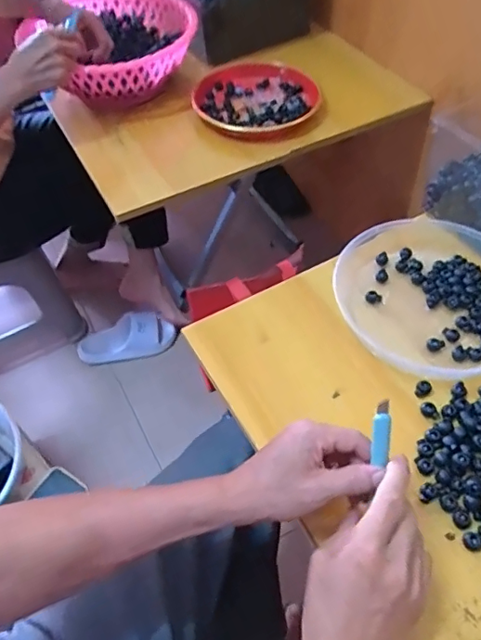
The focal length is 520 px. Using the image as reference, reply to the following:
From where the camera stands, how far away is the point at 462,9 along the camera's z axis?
142.7 cm

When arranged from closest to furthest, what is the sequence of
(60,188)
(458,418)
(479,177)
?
(458,418), (479,177), (60,188)

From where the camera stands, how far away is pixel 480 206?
24.95 inches

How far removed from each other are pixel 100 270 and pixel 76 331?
19.5 centimetres

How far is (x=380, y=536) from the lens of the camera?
0.370m

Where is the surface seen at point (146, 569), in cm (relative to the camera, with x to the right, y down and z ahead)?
(-9.8, 26.0, 53.7)

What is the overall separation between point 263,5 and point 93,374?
2.893 feet

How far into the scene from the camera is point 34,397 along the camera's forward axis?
117.9 cm

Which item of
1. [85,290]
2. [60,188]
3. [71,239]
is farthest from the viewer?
[85,290]

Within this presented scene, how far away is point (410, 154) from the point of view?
122.5 centimetres

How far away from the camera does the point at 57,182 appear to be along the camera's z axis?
0.982 metres

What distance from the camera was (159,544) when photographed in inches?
16.01

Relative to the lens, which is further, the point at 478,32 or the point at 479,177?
the point at 478,32

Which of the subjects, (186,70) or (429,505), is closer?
(429,505)

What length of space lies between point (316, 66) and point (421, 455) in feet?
2.817

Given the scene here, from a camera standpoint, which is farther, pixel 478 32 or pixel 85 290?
pixel 478 32

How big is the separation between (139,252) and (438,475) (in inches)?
33.75

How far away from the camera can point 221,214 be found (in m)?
1.107

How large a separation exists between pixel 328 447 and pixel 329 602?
0.111 metres

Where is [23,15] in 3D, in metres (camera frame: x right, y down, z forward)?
(-0.385, -0.542, 0.915)

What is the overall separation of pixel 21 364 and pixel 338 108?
0.898m

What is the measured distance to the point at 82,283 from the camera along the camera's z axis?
1.286m

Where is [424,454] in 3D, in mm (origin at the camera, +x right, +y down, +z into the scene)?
(180, 132, 503)
